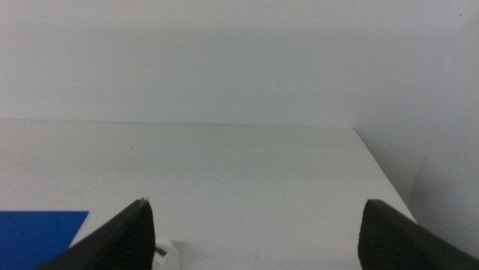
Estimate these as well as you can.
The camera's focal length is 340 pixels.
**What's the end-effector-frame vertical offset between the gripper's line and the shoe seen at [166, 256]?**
To bring the jaws onto the shoe seen at [166, 256] vertically in the wrist view, the gripper should travel 0.159 m down.

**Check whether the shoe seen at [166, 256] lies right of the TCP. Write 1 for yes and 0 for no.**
0

